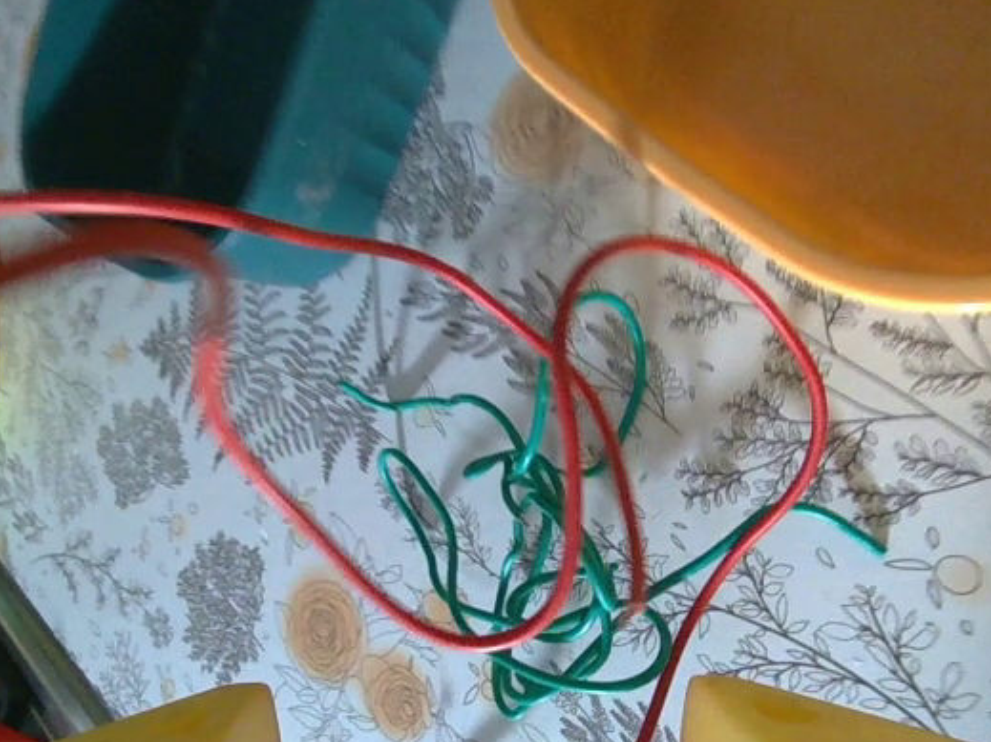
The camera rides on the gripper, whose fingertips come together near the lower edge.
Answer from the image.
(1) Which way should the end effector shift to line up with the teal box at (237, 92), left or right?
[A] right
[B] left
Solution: B
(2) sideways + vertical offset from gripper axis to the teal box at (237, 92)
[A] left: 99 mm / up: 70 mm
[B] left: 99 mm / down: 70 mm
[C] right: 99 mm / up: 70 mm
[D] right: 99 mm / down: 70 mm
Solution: A
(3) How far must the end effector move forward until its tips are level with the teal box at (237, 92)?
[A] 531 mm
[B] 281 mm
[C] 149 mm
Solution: B
